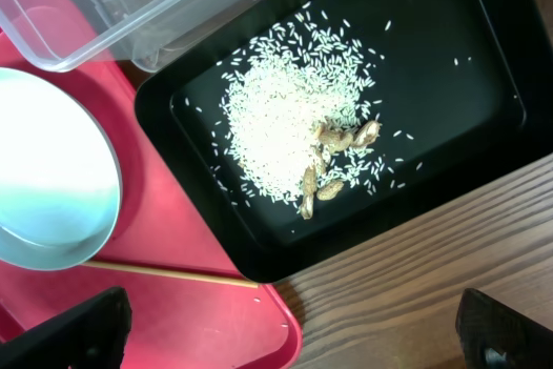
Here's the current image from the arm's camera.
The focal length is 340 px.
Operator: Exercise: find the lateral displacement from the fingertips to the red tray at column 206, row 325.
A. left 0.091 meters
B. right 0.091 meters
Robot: A
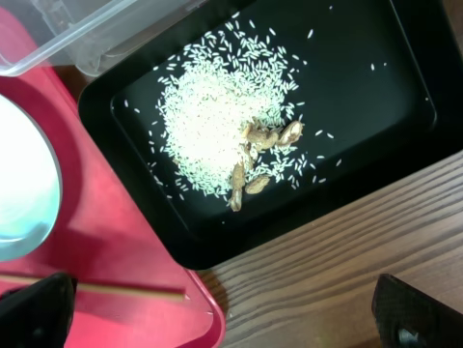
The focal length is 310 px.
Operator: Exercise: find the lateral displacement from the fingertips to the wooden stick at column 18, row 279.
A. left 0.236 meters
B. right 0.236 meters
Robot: A
